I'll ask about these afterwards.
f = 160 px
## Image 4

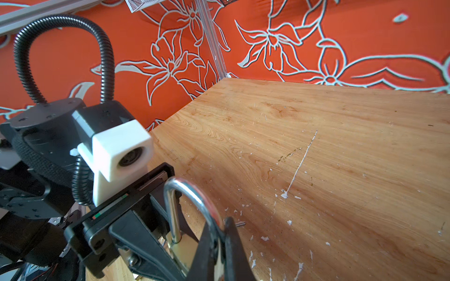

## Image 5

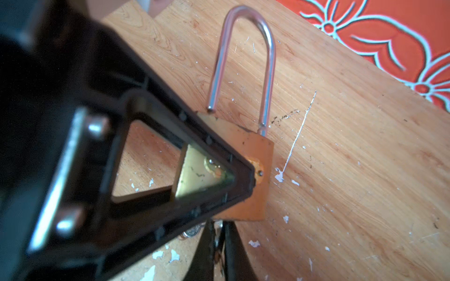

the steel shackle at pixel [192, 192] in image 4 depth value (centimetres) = 7.7
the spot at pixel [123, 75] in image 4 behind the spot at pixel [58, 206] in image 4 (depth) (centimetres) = 40.7
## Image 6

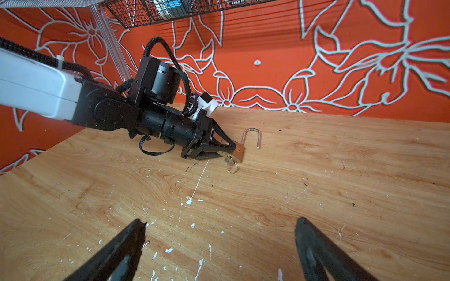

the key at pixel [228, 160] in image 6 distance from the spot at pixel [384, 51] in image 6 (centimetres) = 42.7
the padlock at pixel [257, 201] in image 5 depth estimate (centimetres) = 8.9
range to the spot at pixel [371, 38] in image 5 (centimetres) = 35.2
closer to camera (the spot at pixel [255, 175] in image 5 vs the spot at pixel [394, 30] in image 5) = spot at pixel [255, 175] in image 5
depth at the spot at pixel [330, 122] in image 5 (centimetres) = 25.3
